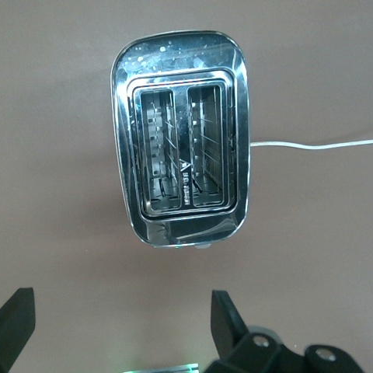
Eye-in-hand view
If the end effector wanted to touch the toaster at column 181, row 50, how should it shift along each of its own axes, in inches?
right: 2.0, up: 7.3 and forward: 6.8
